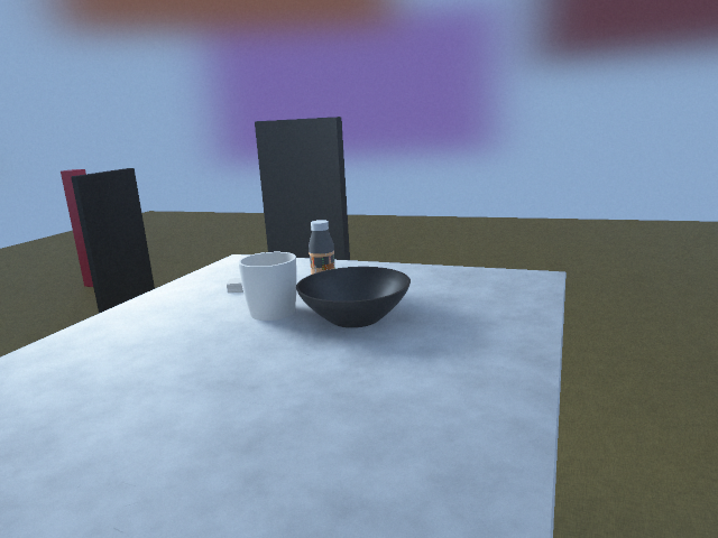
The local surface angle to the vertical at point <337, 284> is 38 degrees.
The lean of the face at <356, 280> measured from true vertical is 36 degrees.
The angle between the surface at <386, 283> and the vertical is 36 degrees.
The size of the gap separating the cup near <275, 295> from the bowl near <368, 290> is 0.01 metres.
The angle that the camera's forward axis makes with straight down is 74 degrees.
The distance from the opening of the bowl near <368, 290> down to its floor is 0.06 metres.
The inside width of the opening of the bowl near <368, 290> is 0.17 metres.
